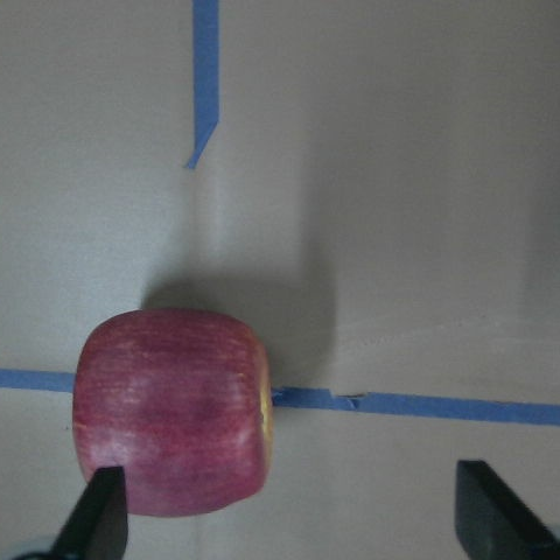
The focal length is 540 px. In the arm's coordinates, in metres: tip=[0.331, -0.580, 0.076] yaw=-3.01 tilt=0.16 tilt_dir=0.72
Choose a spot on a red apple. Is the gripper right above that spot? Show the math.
Red apple: at (173, 390)
Going straight down, the gripper lands at: (298, 376)
Gap right in the picture: about -0.037 m
Gap up in the picture: about 0.019 m, ignoring height (the point only appears below the landing spot because of the viewpoint)
Picture right, in the arm's axes = (cos(yaw), sin(yaw)) = (cos(-3.01), sin(-3.01)) = (-0.991, -0.131)
Picture up, in the arm's axes = (-sin(yaw), cos(yaw)) = (0.131, -0.991)
Move = gap right * picture right + gap up * picture up = -0.037 * (-0.991, -0.131) + 0.019 * (0.131, -0.991) = (0.039, -0.014) m
Target = tip + move = (0.331, -0.580) + (0.039, -0.014) = (0.370, -0.594) m
Length of the move = sqrt(0.039^2 + (-0.014)^2) = 0.041 m
Lined up (within 0.02 m)? 0.041 >= 0.02, so no
